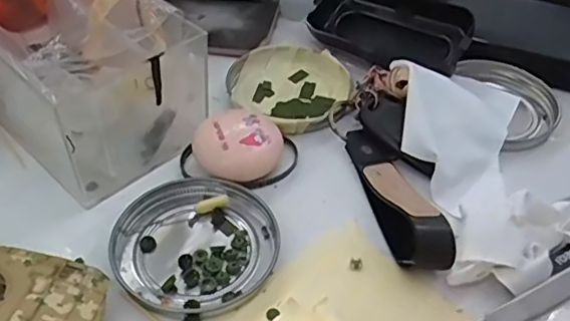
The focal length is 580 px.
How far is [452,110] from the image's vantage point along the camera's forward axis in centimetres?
34.5

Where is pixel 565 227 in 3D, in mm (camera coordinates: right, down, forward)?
(142, 34, 296)

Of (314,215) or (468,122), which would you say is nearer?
(314,215)

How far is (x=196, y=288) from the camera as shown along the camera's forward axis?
27.1 cm

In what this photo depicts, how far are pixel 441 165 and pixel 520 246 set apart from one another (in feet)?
0.192

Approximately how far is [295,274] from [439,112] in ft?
0.431

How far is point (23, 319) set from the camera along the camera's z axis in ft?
0.764

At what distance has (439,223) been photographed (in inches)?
10.85

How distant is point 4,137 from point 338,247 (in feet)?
0.667

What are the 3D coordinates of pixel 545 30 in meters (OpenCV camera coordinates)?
(0.191, -0.095, 0.427)

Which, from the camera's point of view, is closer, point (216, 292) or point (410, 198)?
point (216, 292)

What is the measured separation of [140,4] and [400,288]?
0.207 metres

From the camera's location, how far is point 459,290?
0.273 metres

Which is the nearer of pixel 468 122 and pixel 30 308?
pixel 30 308

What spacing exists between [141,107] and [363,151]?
0.126m

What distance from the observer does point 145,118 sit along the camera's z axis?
1.032 ft

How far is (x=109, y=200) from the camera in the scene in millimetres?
309

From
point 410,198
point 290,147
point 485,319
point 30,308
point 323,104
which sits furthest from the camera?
point 323,104

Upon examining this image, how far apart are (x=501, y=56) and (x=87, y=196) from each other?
0.278 metres

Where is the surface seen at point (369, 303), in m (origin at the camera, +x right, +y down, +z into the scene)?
(0.039, 0.066, 0.271)

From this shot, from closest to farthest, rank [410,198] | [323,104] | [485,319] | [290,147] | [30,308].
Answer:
[30,308] < [485,319] < [410,198] < [290,147] < [323,104]

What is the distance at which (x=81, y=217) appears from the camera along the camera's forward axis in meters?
0.302

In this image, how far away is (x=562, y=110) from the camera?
36.7 cm
